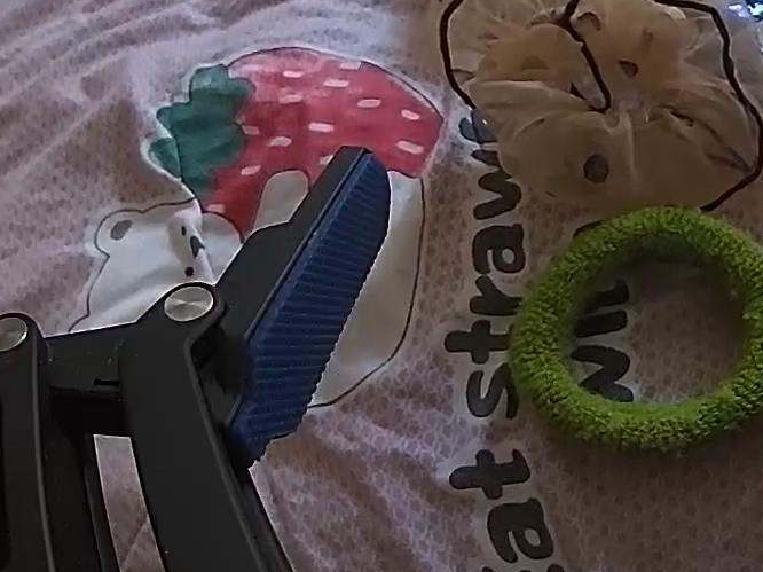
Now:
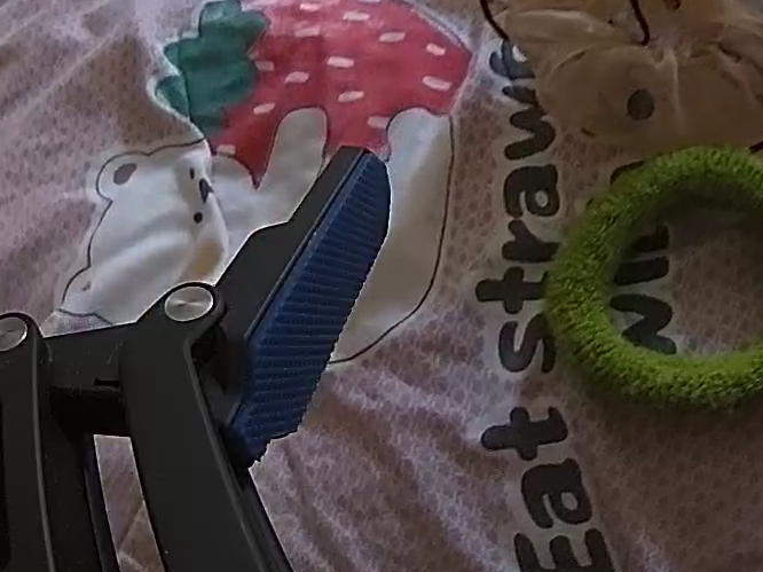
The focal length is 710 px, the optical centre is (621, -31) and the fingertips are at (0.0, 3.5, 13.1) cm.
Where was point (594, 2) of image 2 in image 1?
[557, 70]
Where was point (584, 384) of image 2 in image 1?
[545, 429]
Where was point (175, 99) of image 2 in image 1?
[168, 160]
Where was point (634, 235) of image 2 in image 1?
[591, 291]
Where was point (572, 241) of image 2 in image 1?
[533, 296]
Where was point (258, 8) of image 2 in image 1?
[244, 75]
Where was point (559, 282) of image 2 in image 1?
[521, 334]
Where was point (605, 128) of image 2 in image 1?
[567, 190]
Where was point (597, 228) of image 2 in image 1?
[556, 284]
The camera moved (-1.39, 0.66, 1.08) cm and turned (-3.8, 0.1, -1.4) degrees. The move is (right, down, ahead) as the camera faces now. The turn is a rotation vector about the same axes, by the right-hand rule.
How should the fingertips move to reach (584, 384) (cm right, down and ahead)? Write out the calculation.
Same point in image 1: (545, 429)
Lens distortion: too large to triangulate
Depth ~ 15.7 cm
Right of the camera ~ -0.9 cm
Down from the camera ~ 10.5 cm
Offset = (right, down, depth) - fingertips = (-0.9, 10.5, 15.7) - (0.0, 3.5, 13.1) = (-0.9, 7.0, 2.6) cm
Between the fingers? no
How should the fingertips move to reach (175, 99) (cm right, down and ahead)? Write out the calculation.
Same point in image 1: (168, 160)
Lens distortion: too large to triangulate
Depth ~ 20.9 cm
Right of the camera ~ -15.6 cm
Down from the camera ~ 4.5 cm
Offset = (right, down, depth) - fingertips = (-15.6, 4.5, 20.9) - (0.0, 3.5, 13.1) = (-15.6, 1.0, 7.8) cm
Between the fingers? no
